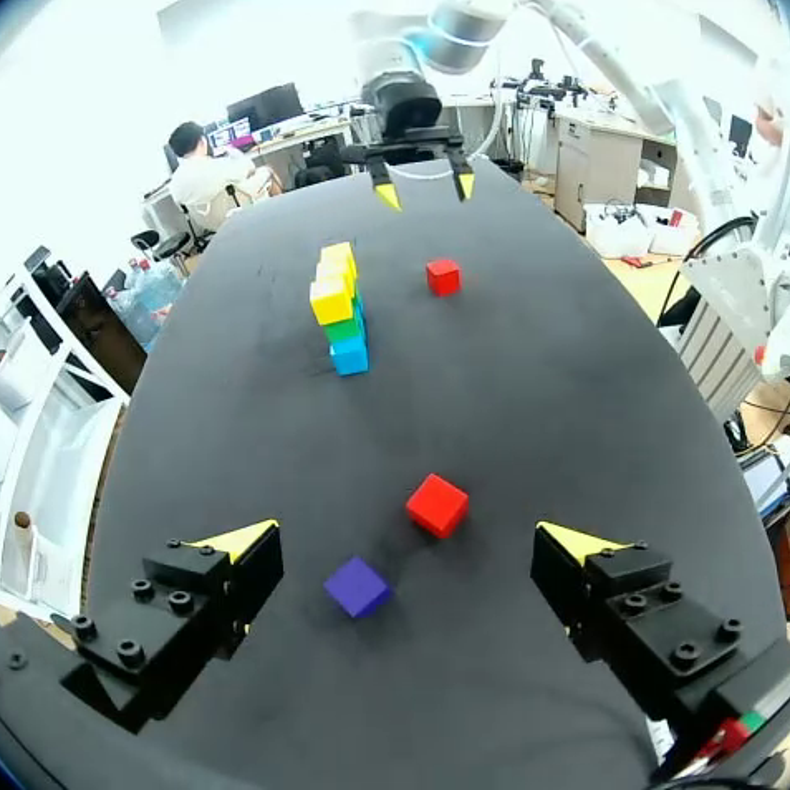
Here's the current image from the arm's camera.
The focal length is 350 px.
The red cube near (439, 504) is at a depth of 8.8 in.
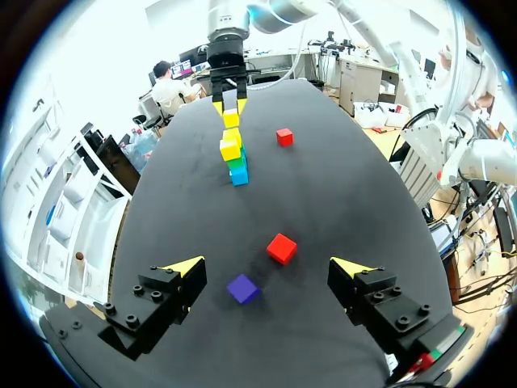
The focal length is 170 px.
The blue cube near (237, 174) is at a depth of 12.6 in.
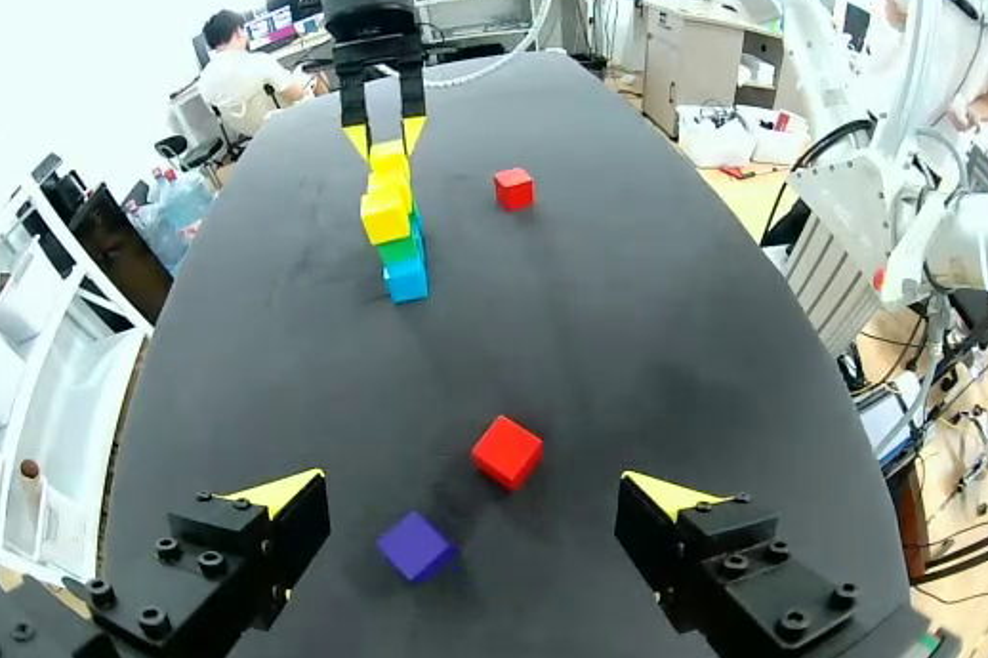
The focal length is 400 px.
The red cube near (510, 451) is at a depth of 8.8 in.
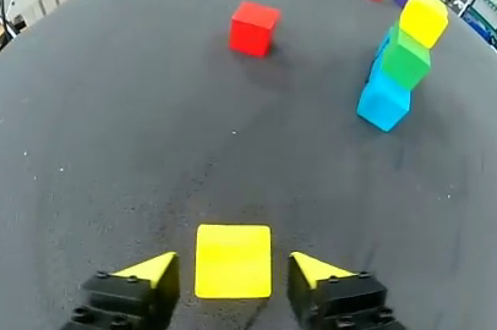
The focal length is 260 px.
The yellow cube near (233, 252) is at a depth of 3.8 in.
